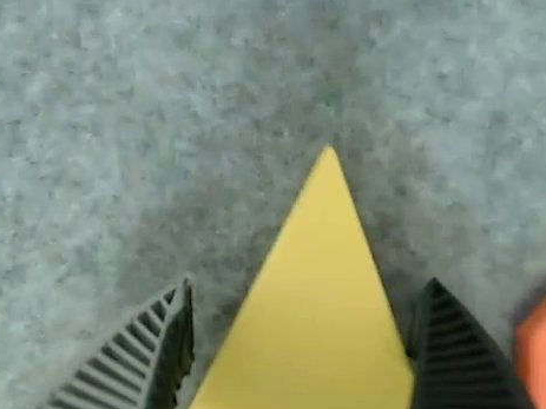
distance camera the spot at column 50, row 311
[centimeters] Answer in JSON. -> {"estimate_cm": 7.7}
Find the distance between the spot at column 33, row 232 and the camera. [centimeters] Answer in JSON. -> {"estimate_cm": 7.6}
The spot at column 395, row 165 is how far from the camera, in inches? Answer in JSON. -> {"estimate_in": 3.0}
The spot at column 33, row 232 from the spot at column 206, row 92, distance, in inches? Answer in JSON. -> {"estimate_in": 1.3}
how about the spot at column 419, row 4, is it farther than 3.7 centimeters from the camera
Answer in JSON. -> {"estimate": true}
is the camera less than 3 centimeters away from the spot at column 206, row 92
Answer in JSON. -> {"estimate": false}
